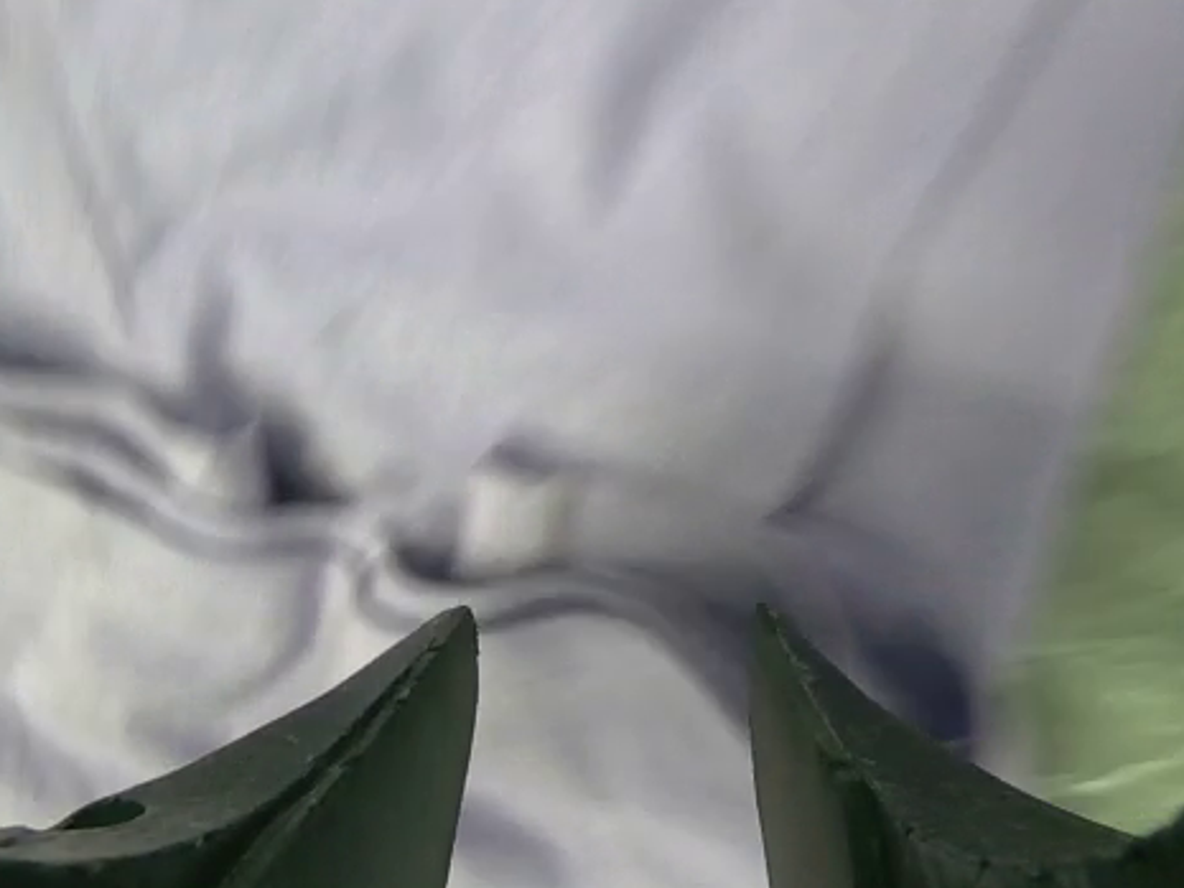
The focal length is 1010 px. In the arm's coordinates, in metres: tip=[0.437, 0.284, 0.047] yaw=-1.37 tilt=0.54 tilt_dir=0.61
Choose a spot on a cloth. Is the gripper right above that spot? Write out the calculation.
Cloth: at (599, 276)
Where the gripper would land: (638, 584)
Offset right in the picture ≈ -0.007 m
Offset up in the picture ≈ 0.048 m
Picture right, in the arm's axes = (cos(yaw), sin(yaw)) = (cos(-1.37), sin(-1.37)) = (0.199, -0.980)
Picture up, in the arm's axes = (-sin(yaw), cos(yaw)) = (0.980, 0.199)
Move = offset right × picture right + offset up × picture up = -0.007 × (0.199, -0.980) + 0.048 × (0.980, 0.199) = (0.046, 0.016) m
Target = tip + move = (0.437, 0.284) + (0.046, 0.016) = (0.483, 0.300) m
Distance to move = √(0.046² + 0.016²) = 0.049 m
Lined up (within 0.02 m)? 0.049 ≥ 0.02, so no
